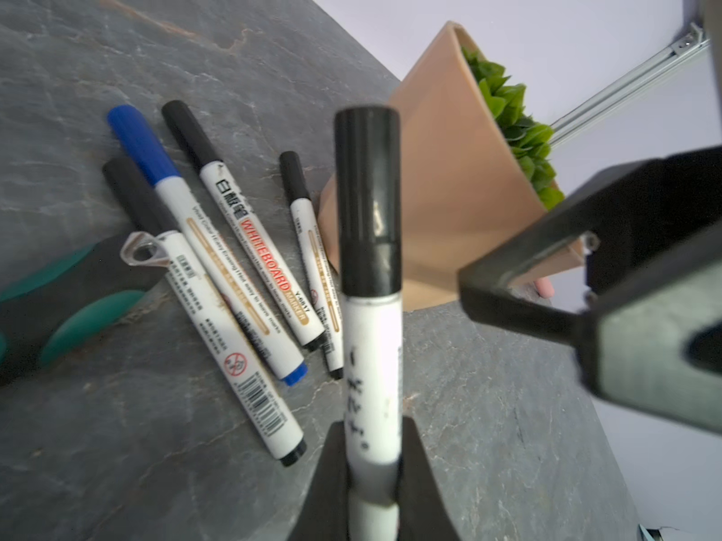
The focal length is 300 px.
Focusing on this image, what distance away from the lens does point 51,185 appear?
0.116 m

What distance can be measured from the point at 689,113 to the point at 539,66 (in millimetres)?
296

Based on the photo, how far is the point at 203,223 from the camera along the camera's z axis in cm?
13.9

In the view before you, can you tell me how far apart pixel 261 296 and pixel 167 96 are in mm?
117

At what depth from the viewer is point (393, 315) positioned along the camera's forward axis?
2.51 inches

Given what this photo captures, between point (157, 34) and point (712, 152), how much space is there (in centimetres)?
25.7

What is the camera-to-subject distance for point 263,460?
0.433 ft

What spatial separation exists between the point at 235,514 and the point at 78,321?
85mm

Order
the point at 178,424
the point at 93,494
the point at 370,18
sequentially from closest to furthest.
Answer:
1. the point at 93,494
2. the point at 178,424
3. the point at 370,18

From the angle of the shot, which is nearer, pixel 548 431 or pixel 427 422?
pixel 427 422

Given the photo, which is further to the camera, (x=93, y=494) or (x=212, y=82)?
(x=212, y=82)

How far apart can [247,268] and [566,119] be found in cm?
78.1

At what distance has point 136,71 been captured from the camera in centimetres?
15.8

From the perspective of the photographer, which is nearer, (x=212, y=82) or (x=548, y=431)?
(x=212, y=82)

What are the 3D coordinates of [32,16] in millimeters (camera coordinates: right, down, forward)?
(-143, -104, 133)

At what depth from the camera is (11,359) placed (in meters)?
0.083

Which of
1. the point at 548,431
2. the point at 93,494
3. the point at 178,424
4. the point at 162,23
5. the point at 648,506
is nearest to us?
the point at 93,494

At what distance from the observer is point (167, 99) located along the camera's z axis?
16.5cm

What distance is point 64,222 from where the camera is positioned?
0.376 ft

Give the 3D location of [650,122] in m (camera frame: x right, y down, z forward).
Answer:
(0.566, -0.270, 0.581)

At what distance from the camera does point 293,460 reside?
0.130 m

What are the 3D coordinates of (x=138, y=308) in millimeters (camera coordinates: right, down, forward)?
(-87, 14, 121)

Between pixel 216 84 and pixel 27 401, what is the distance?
0.178 m
